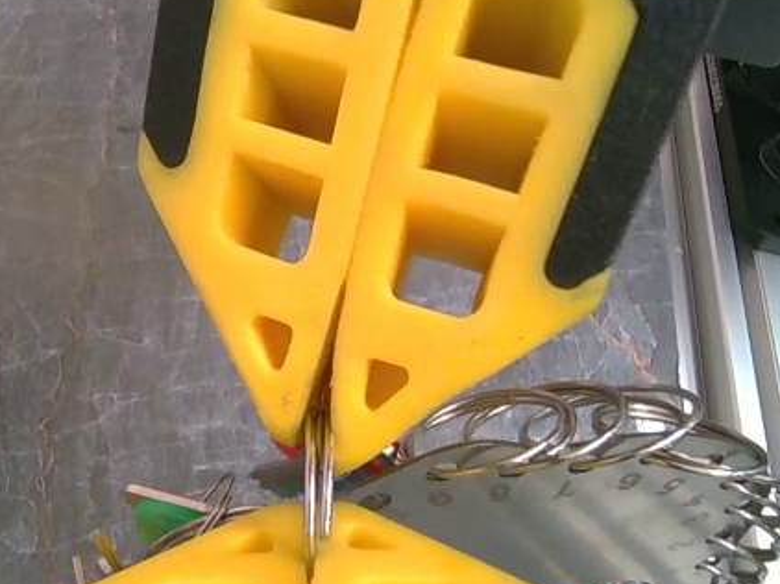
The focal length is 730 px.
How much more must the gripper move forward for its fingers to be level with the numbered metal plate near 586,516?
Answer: 0.028 m or so.
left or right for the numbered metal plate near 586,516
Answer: Should be right.
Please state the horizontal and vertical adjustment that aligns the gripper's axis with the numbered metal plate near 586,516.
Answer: It's 0.049 m right and 0.023 m down.
